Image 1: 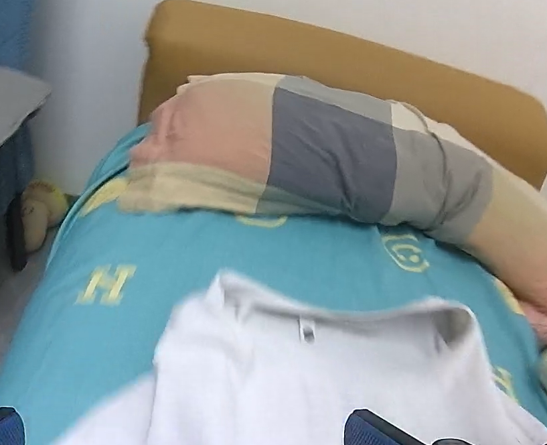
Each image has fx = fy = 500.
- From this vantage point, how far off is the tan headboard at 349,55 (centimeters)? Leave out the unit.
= 80.1
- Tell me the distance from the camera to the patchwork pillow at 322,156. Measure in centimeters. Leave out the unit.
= 54.4
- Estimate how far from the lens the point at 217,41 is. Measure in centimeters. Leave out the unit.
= 75.9
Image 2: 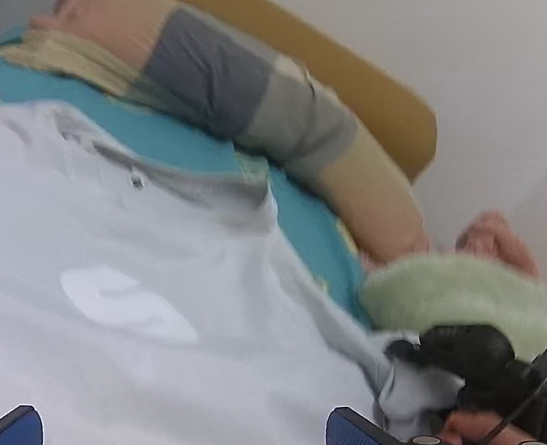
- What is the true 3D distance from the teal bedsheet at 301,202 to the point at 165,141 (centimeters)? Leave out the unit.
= 20.9
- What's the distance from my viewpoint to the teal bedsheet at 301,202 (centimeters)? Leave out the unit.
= 68.2
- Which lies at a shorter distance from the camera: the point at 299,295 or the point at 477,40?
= point at 299,295
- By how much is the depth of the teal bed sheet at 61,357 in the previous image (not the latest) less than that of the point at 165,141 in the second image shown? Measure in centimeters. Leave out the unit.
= 25.1
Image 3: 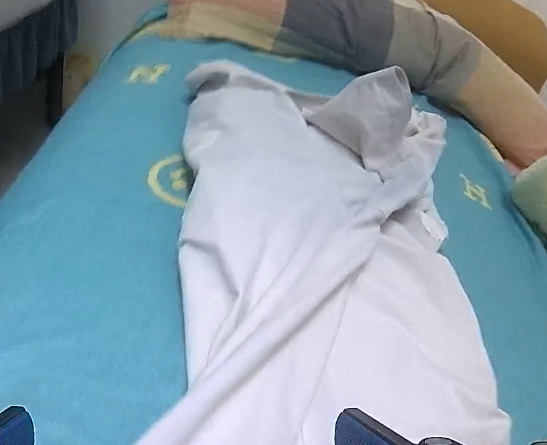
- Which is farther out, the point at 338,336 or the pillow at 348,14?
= pillow at 348,14
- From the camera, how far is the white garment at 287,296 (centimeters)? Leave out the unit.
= 30.1
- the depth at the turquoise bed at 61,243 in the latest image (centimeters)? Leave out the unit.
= 31.1
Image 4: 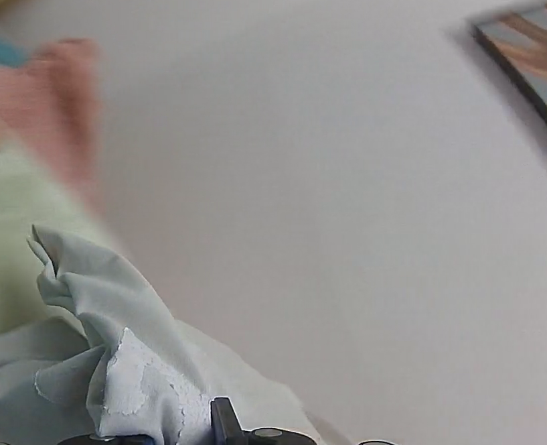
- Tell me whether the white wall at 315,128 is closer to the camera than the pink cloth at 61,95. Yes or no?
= No
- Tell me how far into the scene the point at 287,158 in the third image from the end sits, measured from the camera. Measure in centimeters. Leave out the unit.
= 70.8
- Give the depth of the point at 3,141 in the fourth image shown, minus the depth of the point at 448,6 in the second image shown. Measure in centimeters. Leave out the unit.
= -64.0
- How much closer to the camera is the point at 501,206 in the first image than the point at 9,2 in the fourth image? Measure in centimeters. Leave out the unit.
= 26.9
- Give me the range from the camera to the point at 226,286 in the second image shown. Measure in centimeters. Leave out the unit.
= 40.0
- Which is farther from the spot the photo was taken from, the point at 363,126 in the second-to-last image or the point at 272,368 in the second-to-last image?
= point at 363,126 in the second-to-last image
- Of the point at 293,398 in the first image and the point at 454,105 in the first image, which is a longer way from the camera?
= point at 454,105 in the first image
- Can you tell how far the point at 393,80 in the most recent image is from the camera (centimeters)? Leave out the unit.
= 83.0
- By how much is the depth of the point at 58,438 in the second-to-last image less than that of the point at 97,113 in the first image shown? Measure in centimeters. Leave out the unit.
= 77.4
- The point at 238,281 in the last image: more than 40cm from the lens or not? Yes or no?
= Yes
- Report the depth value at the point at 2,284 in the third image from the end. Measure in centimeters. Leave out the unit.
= 25.6
